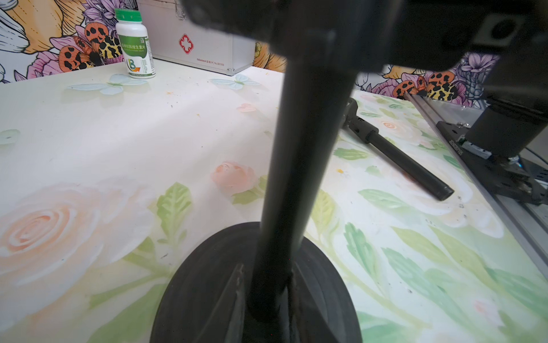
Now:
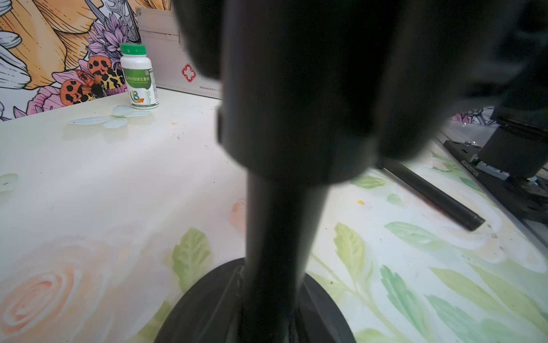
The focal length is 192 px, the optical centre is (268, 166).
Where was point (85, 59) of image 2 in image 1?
[82, 25]
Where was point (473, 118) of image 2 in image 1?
[473, 102]
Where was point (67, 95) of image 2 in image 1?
[65, 62]
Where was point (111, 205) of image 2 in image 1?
[104, 161]
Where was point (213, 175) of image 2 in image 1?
[202, 140]
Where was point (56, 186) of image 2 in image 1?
[55, 142]
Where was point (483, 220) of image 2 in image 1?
[452, 191]
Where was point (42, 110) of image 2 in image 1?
[41, 75]
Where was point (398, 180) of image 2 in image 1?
[380, 154]
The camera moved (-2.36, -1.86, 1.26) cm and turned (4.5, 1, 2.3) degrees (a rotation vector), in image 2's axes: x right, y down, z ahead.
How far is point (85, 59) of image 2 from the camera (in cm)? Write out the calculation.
Match in image 1: (82, 25)
Lens distortion: small, but non-square pixels can throw off triangulation
Depth by eye ≈ 41.5 cm
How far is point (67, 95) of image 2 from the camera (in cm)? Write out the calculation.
Match in image 1: (65, 62)
Lens distortion: small, but non-square pixels can throw off triangulation
Depth by eye ≈ 40.0 cm
